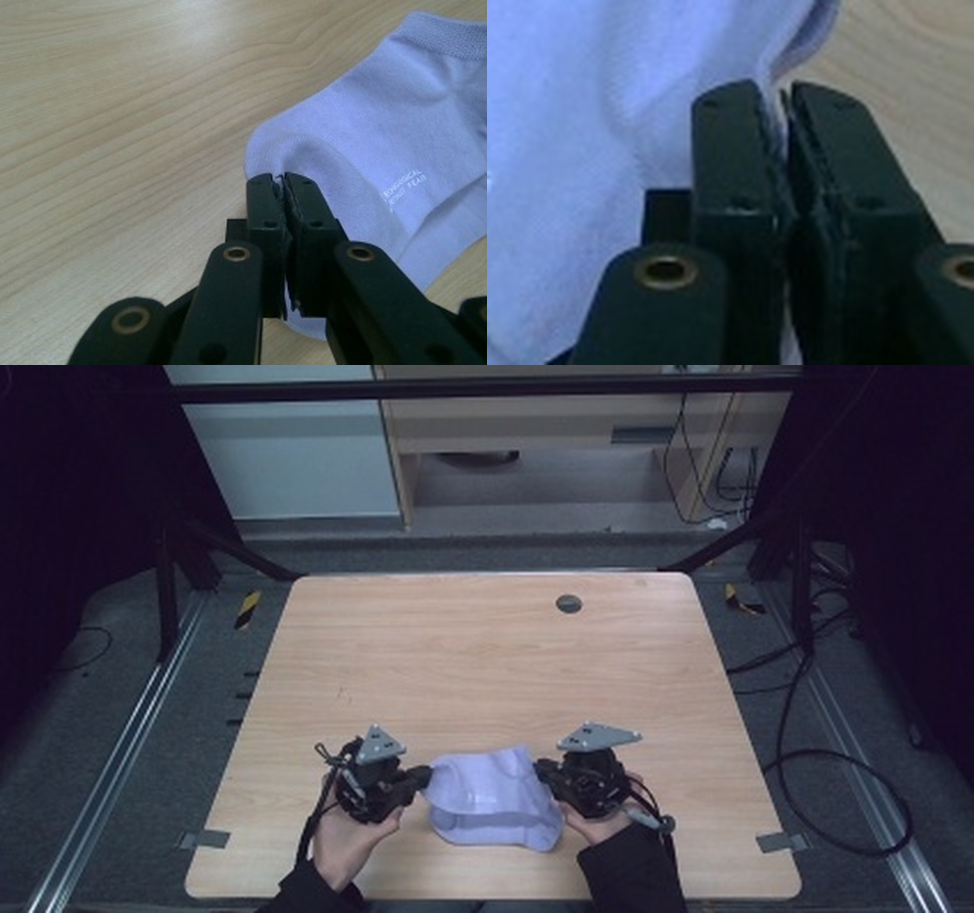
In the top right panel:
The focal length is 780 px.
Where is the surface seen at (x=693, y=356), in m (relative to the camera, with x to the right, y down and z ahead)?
(-0.003, 0.013, 0.062)

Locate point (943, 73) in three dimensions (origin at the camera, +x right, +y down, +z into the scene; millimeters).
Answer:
(55, -29, 202)

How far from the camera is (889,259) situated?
0.254ft

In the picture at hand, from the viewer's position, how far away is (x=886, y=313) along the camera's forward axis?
7.8cm

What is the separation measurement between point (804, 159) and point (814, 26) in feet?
0.111

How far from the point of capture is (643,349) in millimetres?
62

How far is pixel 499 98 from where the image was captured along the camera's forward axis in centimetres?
16.2

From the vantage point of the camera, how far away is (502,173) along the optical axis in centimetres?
15.5

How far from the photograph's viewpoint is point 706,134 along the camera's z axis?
92 mm

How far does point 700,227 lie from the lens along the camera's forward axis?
7.8 centimetres

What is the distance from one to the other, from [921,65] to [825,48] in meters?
0.026

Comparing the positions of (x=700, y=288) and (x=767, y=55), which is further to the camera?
(x=767, y=55)

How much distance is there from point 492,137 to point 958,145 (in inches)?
4.33

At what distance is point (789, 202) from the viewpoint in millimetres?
91

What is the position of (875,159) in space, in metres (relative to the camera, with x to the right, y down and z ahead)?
(0.016, -0.003, 0.087)

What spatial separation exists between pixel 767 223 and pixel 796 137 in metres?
0.020

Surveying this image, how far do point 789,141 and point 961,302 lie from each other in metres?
0.036

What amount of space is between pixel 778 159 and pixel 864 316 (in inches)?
0.99

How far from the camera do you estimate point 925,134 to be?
195 millimetres
